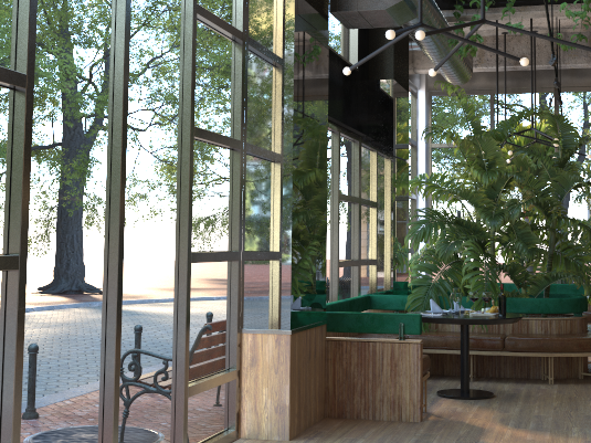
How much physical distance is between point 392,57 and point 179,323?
18.7 ft

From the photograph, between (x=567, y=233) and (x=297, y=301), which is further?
(x=567, y=233)

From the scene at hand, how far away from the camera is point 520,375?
413 inches

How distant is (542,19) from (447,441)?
24.9ft

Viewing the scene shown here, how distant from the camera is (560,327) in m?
10.5

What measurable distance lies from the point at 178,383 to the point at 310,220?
1933 millimetres

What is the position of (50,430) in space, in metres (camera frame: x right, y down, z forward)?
(-1.17, 1.00, 4.84)

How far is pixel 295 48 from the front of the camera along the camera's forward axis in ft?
23.8

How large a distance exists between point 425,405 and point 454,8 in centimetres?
468

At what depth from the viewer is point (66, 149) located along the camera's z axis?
4923 mm

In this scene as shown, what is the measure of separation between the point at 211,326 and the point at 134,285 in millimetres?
1277

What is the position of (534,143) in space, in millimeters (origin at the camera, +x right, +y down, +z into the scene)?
(3347, -1100, 13622)

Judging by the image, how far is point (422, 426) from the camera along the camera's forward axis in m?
7.69

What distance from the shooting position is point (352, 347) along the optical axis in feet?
26.4

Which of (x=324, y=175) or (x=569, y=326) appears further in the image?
(x=569, y=326)

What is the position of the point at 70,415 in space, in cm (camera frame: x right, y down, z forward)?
(-112, 96, 501)

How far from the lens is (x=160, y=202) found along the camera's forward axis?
602 cm

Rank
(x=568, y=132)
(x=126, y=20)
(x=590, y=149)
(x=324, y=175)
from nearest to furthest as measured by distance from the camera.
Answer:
(x=126, y=20), (x=324, y=175), (x=568, y=132), (x=590, y=149)

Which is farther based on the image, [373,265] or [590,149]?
[590,149]

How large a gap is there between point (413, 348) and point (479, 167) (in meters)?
3.59

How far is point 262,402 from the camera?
7.20m

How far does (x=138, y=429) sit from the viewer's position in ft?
19.0

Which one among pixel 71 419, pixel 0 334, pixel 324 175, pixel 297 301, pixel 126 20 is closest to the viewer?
pixel 0 334
